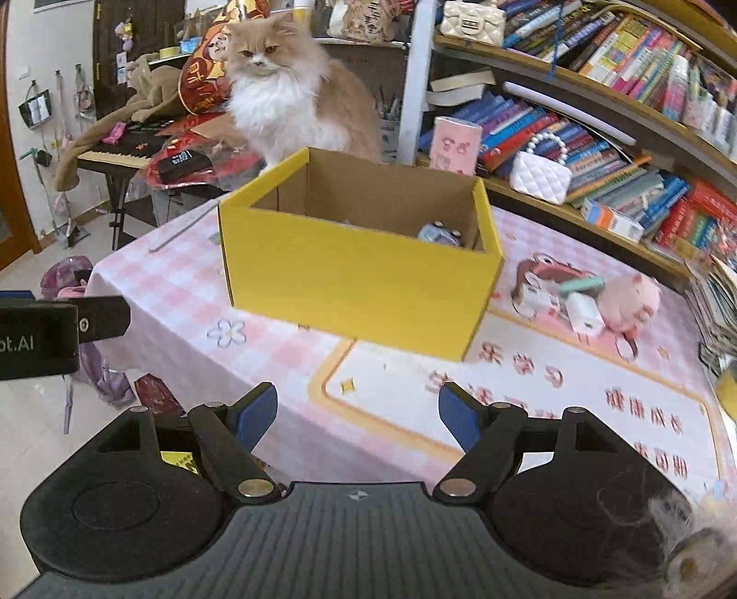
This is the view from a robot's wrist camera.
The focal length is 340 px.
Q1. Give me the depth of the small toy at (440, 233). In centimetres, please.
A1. about 43.1cm

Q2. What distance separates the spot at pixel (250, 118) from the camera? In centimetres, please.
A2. about 50.7cm

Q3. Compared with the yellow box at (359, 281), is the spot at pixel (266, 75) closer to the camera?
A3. no

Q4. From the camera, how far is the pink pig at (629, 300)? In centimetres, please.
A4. about 32.6cm

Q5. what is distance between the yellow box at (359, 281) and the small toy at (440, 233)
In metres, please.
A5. about 0.196m

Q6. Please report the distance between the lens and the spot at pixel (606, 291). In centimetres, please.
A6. about 37.3cm

